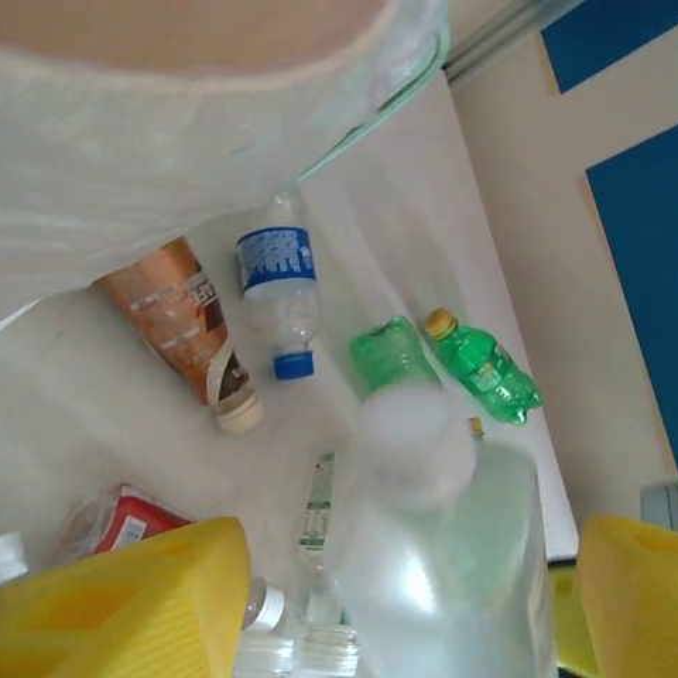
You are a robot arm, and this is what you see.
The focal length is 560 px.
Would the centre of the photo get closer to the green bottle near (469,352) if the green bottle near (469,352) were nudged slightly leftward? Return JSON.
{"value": "yes"}

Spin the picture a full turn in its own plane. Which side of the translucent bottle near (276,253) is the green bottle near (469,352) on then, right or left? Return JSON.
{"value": "right"}

